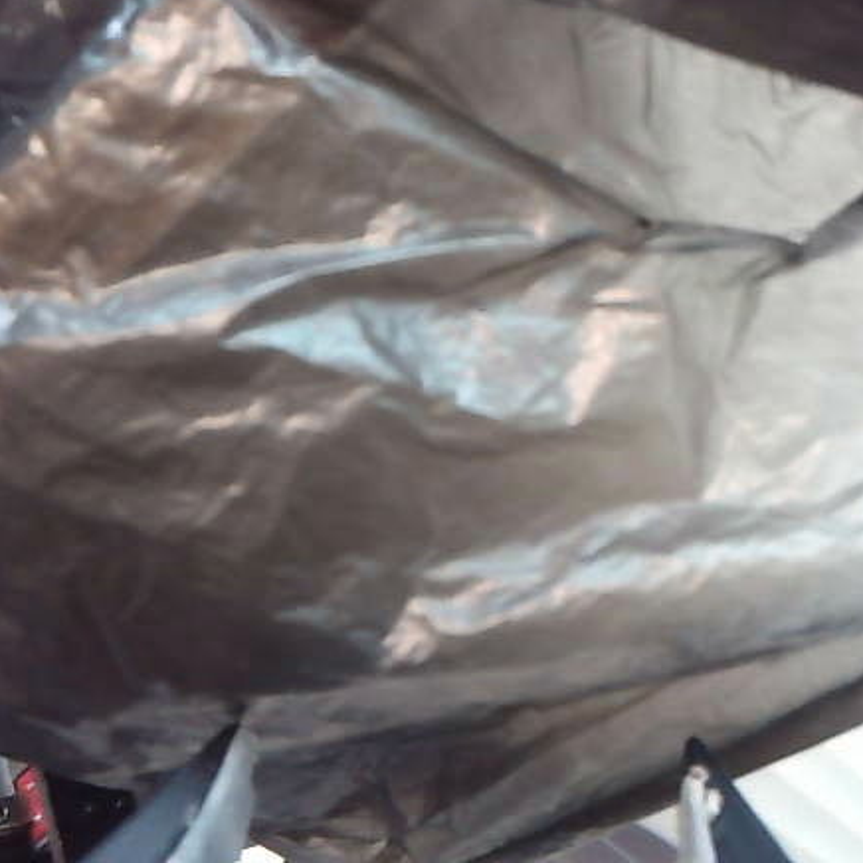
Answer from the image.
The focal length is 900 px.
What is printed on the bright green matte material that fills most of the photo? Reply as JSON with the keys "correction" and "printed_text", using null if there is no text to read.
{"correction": "The material is shiny and grey-brown, not bright green and matte.", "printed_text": null}

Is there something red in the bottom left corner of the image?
Yes, a small red item.

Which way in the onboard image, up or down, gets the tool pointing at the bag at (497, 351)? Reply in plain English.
Seen from the hand camera, aiming at the bag at (497, 351) calls for a shift up.

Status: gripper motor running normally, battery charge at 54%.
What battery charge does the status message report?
54%

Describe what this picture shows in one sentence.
A crinkled, shiny grey-brown sheet or bag fills most of the view, with two dark gripper fingertips reaching in from the bottom edge.

